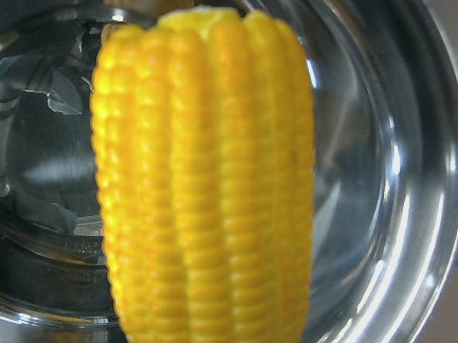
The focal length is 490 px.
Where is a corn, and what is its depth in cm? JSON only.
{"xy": [202, 123], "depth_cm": 9.1}
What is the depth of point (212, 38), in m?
0.09
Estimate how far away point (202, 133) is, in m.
0.09
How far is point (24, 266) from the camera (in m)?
0.25
